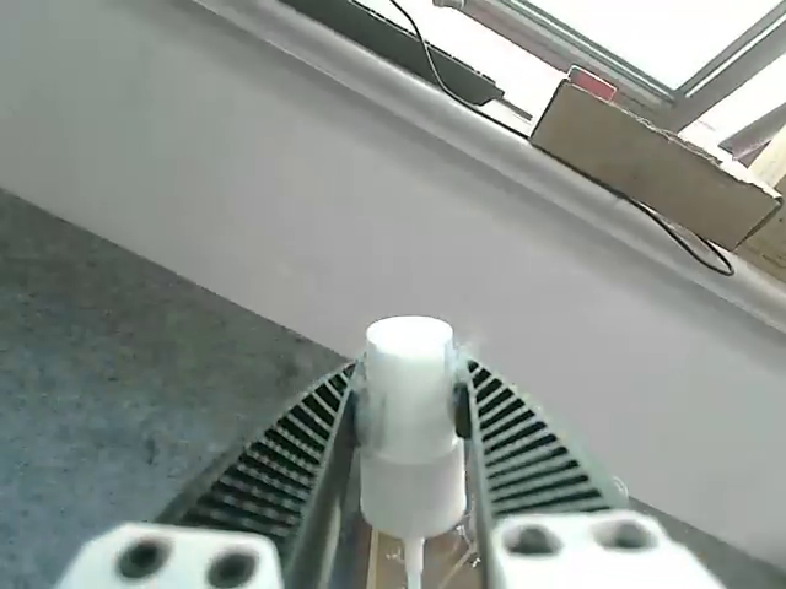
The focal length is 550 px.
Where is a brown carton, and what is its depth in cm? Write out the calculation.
Pixel: (651, 160)
Endpoints: (544, 110), (761, 225)
Span in the image = √((761 − 544)² + (225 − 110)²) = 246 px
True span ≈ 20.7 cm
Depth = focal length × true span ÷ span in the image = 550 × 20.7 ÷ 246 = 46.3 cm
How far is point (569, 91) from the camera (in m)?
0.43
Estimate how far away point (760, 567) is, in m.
0.62
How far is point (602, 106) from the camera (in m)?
0.44
